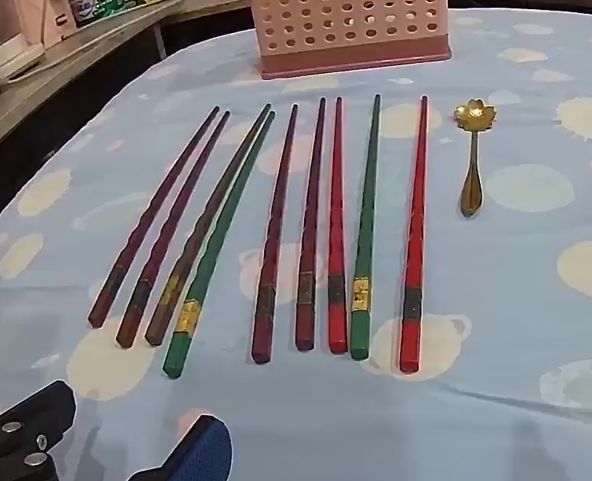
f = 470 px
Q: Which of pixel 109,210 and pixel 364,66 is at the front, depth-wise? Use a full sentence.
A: Of pixel 109,210 and pixel 364,66, nearest the camera position is pixel 109,210.
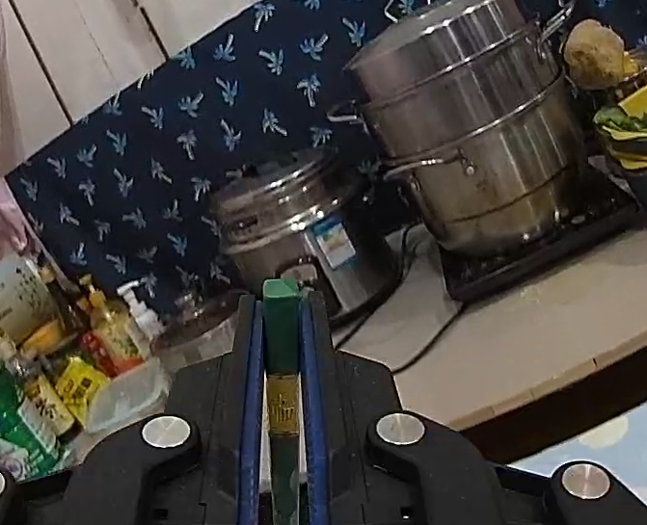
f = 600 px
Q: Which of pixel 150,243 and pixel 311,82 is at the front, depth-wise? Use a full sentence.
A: Of pixel 150,243 and pixel 311,82, nearest the camera position is pixel 311,82.
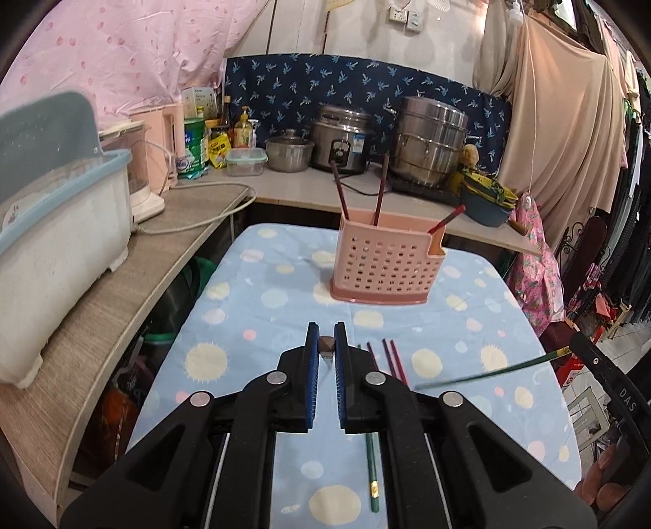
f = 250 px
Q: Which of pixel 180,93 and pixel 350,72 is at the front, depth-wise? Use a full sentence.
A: Of pixel 180,93 and pixel 350,72, nearest the camera position is pixel 180,93.
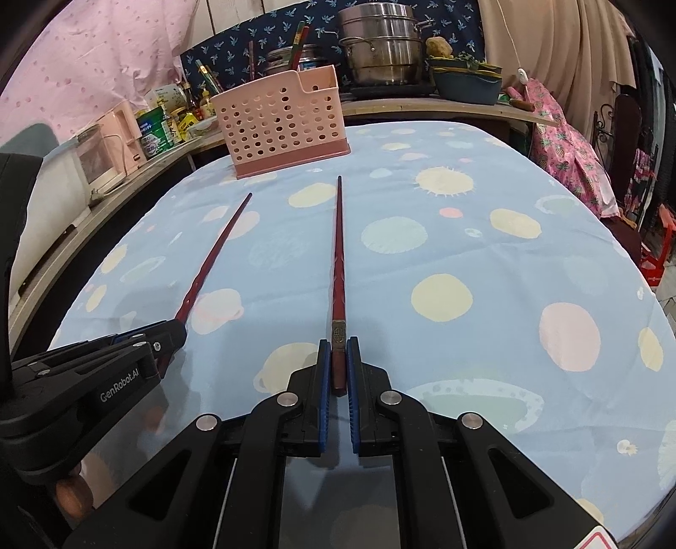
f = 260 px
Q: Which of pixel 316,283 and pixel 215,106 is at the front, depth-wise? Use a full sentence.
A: Of pixel 316,283 and pixel 215,106, nearest the camera position is pixel 316,283.
